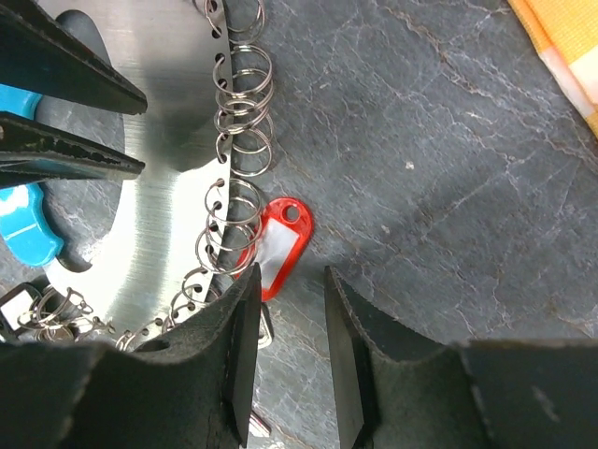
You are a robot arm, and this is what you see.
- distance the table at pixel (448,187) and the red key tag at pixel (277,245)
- The distance from the table at pixel (448,187) to the red key tag at pixel (277,245) is 7.1 cm.
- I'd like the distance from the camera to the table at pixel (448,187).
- By my estimate, the table at pixel (448,187) is 13.6 cm from the camera.
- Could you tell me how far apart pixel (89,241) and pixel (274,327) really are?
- From pixel (89,241) to pixel (274,327) it is 9.8 cm.
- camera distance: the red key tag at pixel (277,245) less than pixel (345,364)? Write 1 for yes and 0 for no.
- 0
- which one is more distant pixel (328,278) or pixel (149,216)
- Of pixel (328,278) and pixel (149,216), the one farther from the camera is pixel (149,216).
